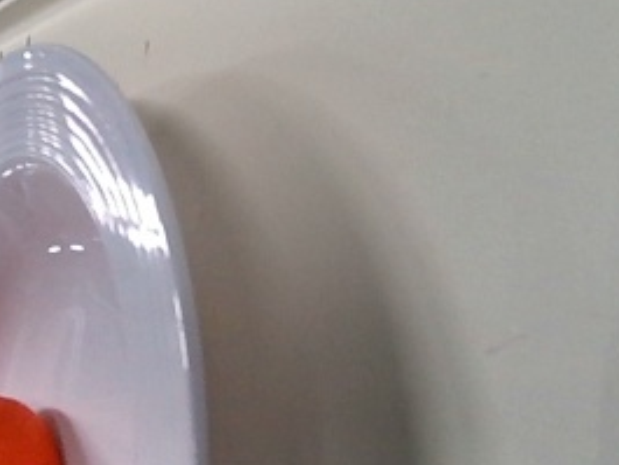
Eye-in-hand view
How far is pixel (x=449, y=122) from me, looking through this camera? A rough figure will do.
~16 centimetres
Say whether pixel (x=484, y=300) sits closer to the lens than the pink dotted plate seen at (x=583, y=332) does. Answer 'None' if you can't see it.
None
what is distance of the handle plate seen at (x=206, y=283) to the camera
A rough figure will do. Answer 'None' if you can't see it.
None
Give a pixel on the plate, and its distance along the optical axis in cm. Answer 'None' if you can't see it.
(x=52, y=279), 25 centimetres
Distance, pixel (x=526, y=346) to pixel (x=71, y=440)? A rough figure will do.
~13 centimetres
